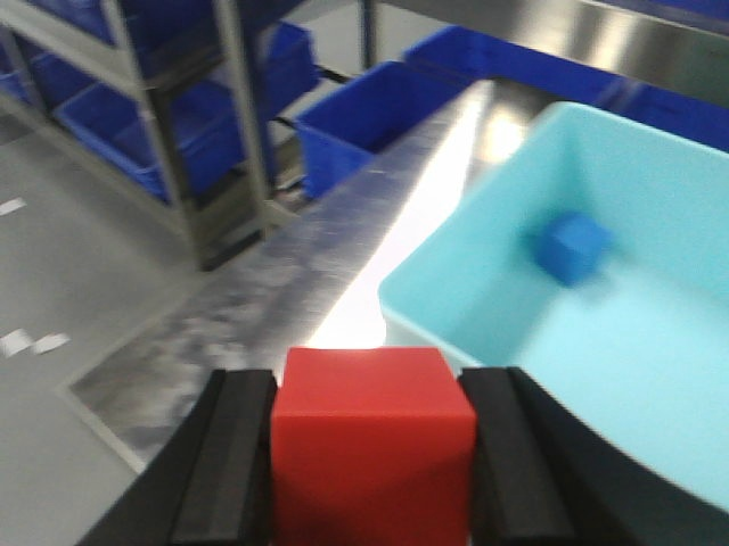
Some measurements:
Question: Distance of point x=512, y=448 from the lens (millimeters)? Reply in plain English.
Answer: Somewhere near 87 mm.

Question: How far is the tabletop at x=285, y=295 from me, looking through this camera (millimeters)? Reply in plain English.
Answer: 411 mm or so.

Question: Is the small blue block at x=570, y=247 in front of point x=173, y=281, as seen from the camera?
Answer: Yep.

Question: I want to know how far the cyan tub at x=661, y=375 is from the small blue block at x=570, y=247. Measure in millimeters. Reply in plain English.
Answer: Straight line: 99 mm.

Question: The cyan tub at x=661, y=375 is how far from the camera (millimeters)? Reply in plain English.
Answer: 360 mm or so.

Question: delta depth point x=614, y=373 vs point x=275, y=509 (millimeters)? Reply in plain English.
Answer: It's 265 mm farther away.

Question: Compare the depth of point x=390, y=391 and point x=522, y=123; which is closer to the camera? Reply in plain English.
Answer: Point x=390, y=391, I think.

